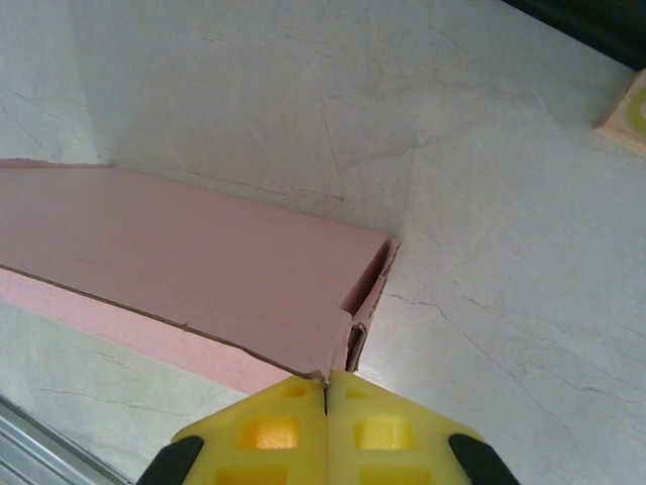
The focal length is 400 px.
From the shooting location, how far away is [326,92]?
225 millimetres

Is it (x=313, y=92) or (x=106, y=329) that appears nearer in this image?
(x=106, y=329)

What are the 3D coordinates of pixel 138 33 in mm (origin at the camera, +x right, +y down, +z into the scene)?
(-113, -132, 248)

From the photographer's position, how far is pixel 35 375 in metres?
0.324

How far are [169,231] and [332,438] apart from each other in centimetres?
12.2

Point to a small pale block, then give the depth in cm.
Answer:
(628,109), 17.9 cm

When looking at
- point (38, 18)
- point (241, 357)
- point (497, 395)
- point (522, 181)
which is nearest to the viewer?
point (241, 357)

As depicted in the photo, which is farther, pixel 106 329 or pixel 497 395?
pixel 497 395

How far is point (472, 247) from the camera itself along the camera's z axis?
0.220 m

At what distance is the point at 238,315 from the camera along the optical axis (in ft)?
0.357

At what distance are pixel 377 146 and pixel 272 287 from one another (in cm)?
12.6

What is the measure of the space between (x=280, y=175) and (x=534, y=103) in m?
0.142

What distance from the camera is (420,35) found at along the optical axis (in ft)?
0.682

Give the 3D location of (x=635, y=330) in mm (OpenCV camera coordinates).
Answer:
(167, 46, 207)

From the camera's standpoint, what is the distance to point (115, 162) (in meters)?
0.269

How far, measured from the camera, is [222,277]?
5.09 inches

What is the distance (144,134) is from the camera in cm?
25.9

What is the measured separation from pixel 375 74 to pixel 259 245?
0.392 ft
